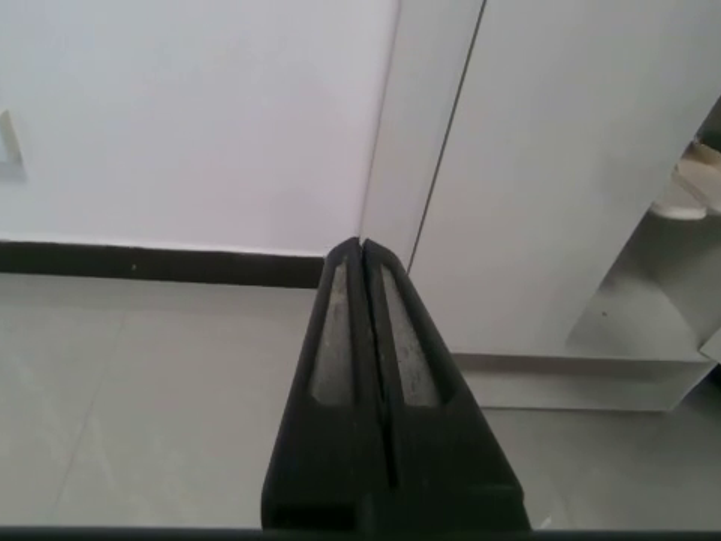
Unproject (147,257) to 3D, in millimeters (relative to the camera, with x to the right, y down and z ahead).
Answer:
(-329, -20, 721)

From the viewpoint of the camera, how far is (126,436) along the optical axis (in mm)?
572

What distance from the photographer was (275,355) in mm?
700

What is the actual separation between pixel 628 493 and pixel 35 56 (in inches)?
36.67

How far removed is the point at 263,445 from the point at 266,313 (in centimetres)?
21.5

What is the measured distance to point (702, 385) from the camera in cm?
82.6

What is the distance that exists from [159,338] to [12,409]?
7.80 inches

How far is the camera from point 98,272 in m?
0.72

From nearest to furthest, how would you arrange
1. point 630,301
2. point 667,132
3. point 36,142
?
point 667,132 → point 36,142 → point 630,301

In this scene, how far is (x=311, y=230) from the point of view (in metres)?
0.75

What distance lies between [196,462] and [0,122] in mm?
485

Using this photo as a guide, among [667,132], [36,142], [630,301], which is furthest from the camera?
[630,301]

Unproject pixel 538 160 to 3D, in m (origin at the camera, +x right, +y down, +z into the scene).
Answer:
(0.157, -0.099, 0.449)

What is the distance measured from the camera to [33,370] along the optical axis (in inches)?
23.95

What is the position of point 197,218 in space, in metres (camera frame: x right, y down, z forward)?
(-0.245, -0.077, 0.707)

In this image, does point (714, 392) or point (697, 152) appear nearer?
point (697, 152)

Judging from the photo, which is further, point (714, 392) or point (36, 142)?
point (714, 392)

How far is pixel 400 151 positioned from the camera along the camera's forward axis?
0.45m

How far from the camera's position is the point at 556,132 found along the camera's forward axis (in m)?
0.43

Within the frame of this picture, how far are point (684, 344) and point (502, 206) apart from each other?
403 millimetres

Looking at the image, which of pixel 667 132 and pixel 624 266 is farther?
pixel 624 266

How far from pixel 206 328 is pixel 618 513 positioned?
0.61 meters

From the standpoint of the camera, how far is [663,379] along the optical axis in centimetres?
75.6
